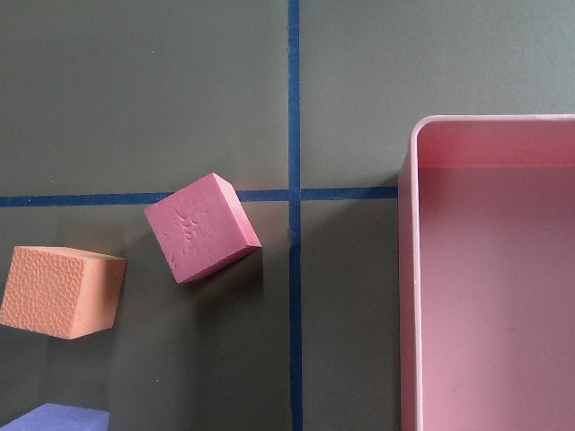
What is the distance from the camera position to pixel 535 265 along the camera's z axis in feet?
1.095

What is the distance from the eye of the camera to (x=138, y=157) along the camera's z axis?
380 mm

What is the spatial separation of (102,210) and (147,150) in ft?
0.225

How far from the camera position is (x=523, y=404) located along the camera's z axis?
325mm

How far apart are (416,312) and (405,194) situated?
0.085m

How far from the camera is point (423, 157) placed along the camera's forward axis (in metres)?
0.326

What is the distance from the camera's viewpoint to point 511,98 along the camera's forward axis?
352 mm

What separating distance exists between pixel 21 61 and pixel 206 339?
12.64 inches

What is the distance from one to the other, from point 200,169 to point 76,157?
0.120m

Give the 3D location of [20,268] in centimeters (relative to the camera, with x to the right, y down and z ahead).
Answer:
(-20.5, 4.2, 31.7)

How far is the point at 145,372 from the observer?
36.0 cm

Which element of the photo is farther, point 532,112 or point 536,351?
point 532,112

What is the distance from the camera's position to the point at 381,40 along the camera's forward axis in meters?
0.368

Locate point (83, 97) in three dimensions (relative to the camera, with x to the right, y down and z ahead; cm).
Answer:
(-19.3, -11.0, 39.0)

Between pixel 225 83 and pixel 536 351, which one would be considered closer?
pixel 536 351

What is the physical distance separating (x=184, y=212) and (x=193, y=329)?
4.44 inches

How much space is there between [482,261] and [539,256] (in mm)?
45

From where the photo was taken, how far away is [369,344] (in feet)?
1.130

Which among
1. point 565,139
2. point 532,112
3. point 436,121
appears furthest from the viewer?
point 532,112

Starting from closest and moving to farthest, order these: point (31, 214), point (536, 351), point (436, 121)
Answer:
point (436, 121) → point (536, 351) → point (31, 214)

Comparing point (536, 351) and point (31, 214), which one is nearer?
point (536, 351)

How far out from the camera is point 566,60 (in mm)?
351

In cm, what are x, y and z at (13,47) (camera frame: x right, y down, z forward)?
(-26.7, -16.3, 40.2)
